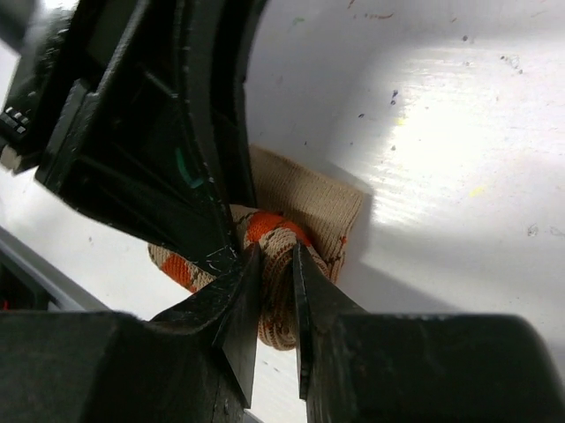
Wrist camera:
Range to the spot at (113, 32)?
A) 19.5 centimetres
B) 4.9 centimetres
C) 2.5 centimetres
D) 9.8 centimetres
D)
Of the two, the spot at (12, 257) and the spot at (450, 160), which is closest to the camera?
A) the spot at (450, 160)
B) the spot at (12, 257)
A)
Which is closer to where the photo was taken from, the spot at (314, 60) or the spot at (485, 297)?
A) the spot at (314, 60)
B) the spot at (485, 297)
B)
